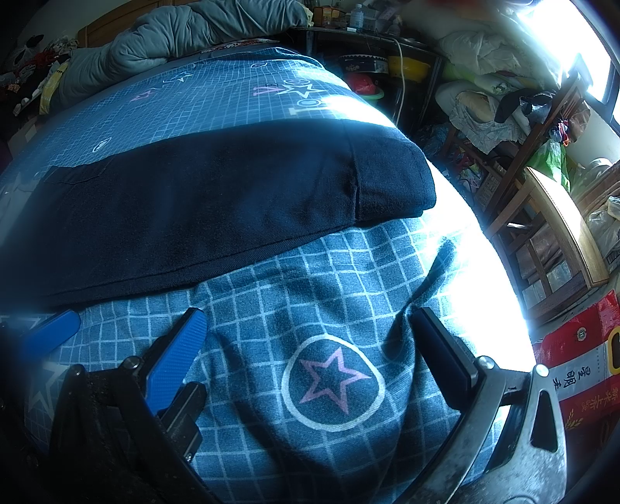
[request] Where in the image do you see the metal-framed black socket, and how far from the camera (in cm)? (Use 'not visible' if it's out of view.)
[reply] not visible
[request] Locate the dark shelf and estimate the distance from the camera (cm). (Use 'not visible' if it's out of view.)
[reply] (368, 50), 83.1 cm
